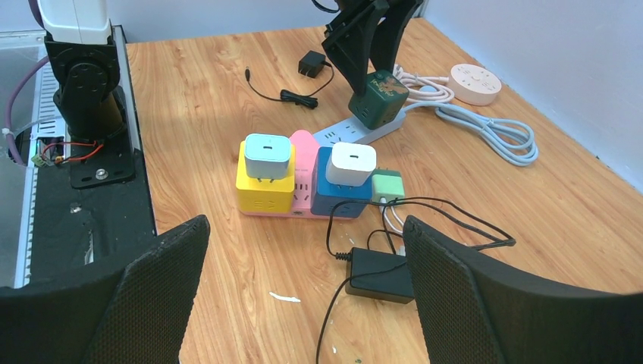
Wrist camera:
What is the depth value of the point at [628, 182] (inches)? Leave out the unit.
21.2
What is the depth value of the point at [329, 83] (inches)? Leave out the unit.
24.1
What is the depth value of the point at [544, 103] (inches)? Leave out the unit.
25.8
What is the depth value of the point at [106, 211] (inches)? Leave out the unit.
15.0
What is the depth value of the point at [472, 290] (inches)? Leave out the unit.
3.2
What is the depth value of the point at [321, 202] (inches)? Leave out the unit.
14.0
